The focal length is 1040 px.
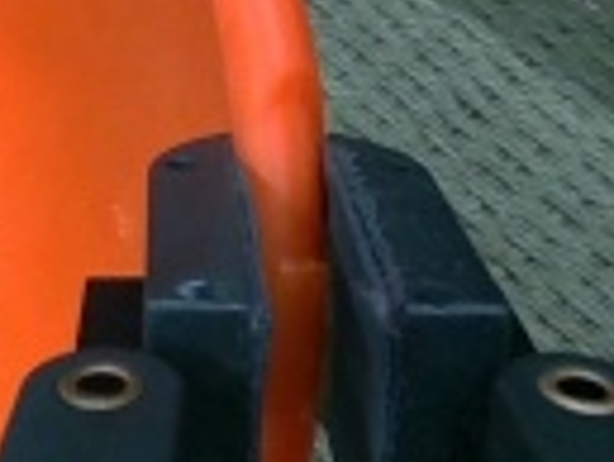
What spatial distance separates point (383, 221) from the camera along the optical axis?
0.089 m

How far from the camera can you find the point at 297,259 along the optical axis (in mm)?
96

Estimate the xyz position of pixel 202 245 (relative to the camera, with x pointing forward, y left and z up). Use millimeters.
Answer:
(84, 9, -1)

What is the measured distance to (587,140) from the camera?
39.3cm

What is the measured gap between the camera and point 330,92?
0.409 m

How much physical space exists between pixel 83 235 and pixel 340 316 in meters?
0.134

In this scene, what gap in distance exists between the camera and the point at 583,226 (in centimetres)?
38.0

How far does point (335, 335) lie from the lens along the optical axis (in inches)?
3.66

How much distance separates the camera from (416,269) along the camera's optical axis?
0.081m

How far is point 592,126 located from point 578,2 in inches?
2.03

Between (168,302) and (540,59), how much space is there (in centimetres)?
35.3

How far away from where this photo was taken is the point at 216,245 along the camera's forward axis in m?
0.085

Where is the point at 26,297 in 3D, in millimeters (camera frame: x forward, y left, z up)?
(231, 64, -15)

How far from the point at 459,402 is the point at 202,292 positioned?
2.0cm

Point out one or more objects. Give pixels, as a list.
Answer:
- plate (97, 164)
